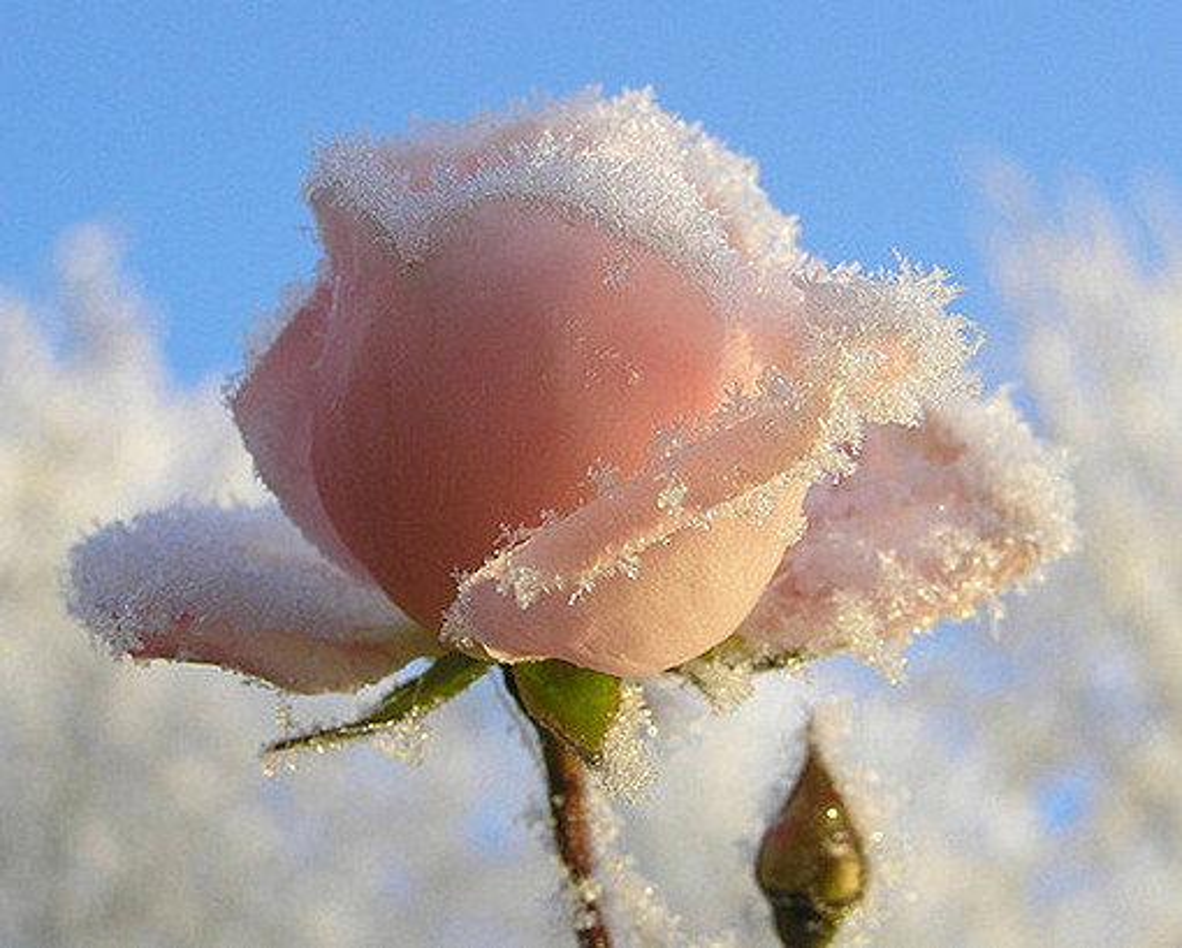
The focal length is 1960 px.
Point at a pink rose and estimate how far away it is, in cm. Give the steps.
Pixel: (582, 427)
Edge pixels: (75, 552), (1000, 406)
Apparent size = sqrt((1000 - 75)**2 + (552 - 406)**2) = 936 px
Physical size ~ 6.7 cm
Depth = focal length * physical size / apparent size = 1960 * 6.7 / 936 = 14.0 cm
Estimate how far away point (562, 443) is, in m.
0.138
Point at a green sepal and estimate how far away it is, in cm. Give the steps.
Pixel: (397, 703)
Edge pixels: (270, 754), (487, 664)
Apparent size = sqrt((487 - 270)**2 + (754 - 664)**2) = 235 px
Physical size ~ 1.9 cm
Depth = focal length * physical size / apparent size = 1960 * 1.9 / 235 = 15.8 cm
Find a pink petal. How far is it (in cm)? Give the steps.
Pixel: (494, 385)
Edge pixels: (323, 501), (670, 265)
Apparent size = sqrt((670 - 323)**2 + (501 - 265)**2) = 420 px
Physical size ~ 3.0 cm
Depth = focal length * physical size / apparent size = 1960 * 3.0 / 420 = 14.0 cm
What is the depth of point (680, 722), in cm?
18.0
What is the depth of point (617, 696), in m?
0.151
